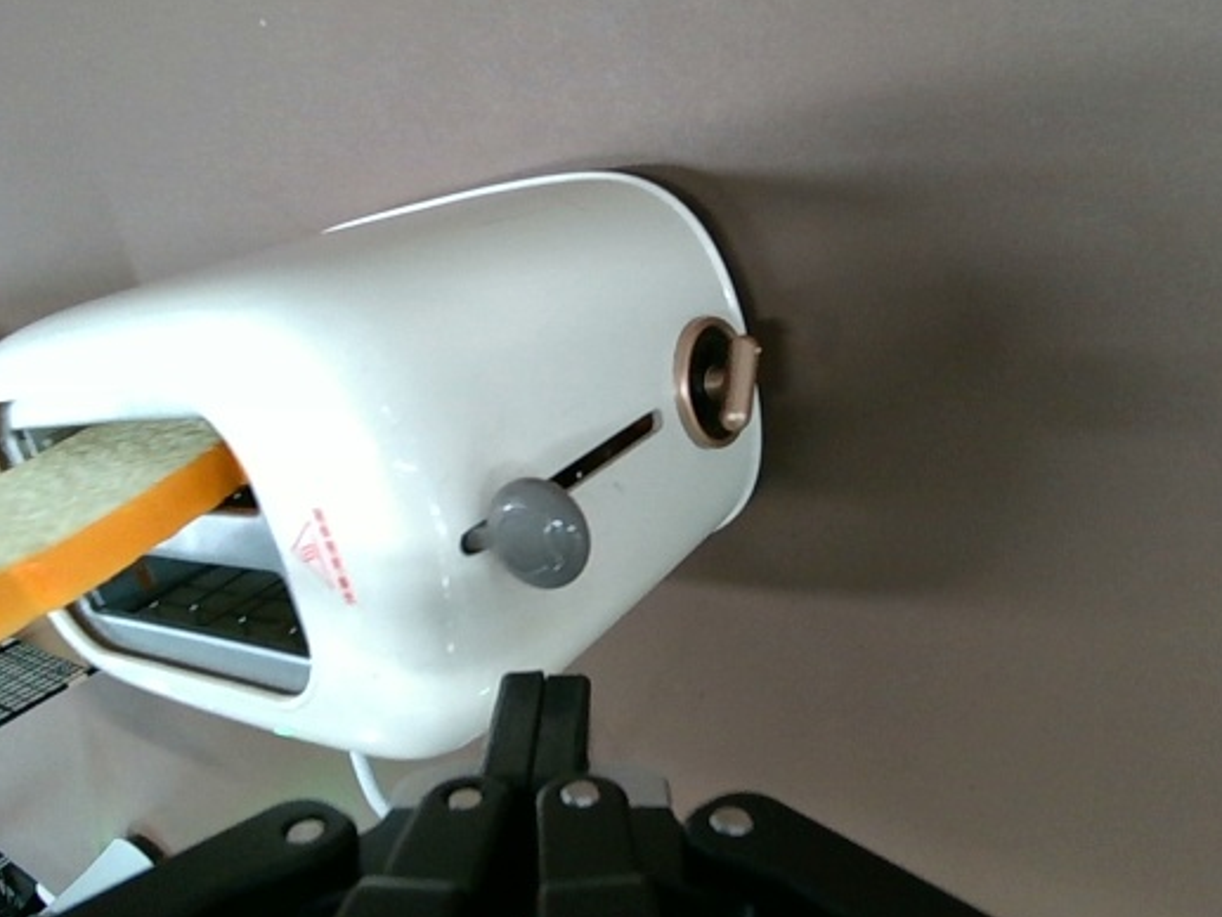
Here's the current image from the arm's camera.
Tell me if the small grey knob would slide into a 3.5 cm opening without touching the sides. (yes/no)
yes

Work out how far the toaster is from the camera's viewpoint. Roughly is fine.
20 cm

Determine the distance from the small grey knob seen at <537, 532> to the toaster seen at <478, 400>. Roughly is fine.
3 cm

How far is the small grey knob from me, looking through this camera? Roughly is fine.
19 cm

